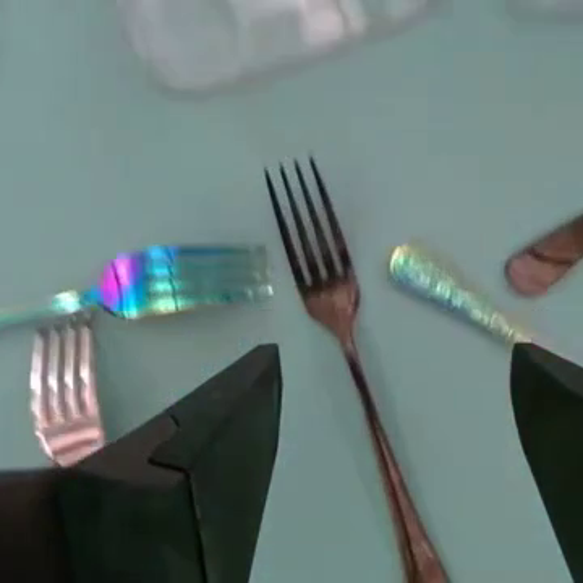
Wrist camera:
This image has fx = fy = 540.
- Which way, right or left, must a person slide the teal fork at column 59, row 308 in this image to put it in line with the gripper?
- Right.
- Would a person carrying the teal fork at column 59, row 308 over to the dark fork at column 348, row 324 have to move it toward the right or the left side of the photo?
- Right.
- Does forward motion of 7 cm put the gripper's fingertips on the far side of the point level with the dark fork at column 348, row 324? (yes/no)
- No.
